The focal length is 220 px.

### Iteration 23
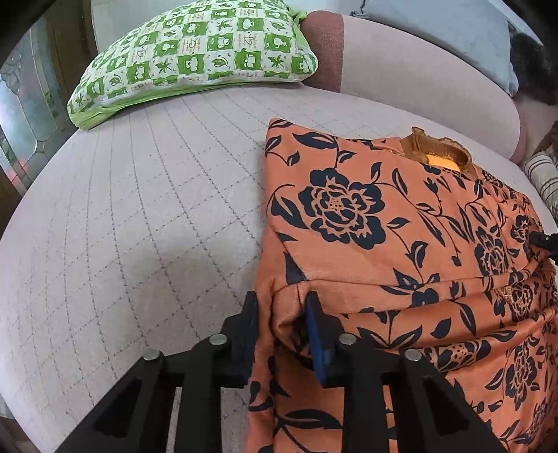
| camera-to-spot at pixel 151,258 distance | 6 inches |
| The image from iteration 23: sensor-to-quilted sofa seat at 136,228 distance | 7 inches |

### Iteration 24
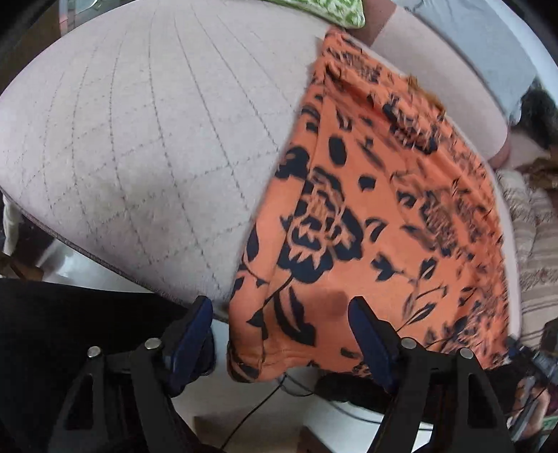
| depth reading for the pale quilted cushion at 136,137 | 5 inches |
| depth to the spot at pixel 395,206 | 7 inches |
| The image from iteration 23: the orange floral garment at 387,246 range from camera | 6 inches |
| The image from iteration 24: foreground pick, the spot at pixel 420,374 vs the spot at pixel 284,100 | The spot at pixel 420,374 |
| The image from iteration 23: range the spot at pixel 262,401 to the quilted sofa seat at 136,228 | 7 inches |
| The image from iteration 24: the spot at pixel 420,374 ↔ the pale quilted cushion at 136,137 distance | 8 inches |
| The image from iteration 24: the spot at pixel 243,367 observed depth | 5 inches |
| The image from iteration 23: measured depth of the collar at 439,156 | 10 inches |
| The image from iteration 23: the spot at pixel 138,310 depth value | 5 inches |
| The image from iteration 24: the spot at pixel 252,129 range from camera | 6 inches |
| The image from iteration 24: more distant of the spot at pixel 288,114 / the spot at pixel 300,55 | The spot at pixel 300,55 |
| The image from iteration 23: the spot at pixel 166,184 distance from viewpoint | 8 inches |
